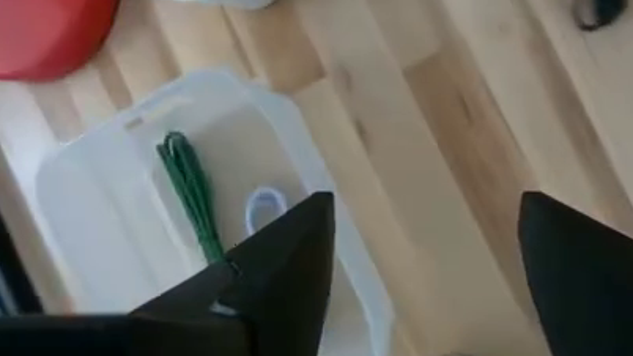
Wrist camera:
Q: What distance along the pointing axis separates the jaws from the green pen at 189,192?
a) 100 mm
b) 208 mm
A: b
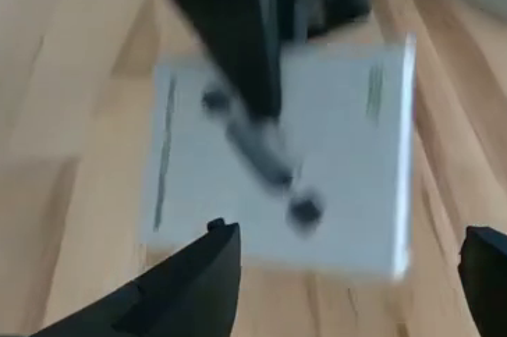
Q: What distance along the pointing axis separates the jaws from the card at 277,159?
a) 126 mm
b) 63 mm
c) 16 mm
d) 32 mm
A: b
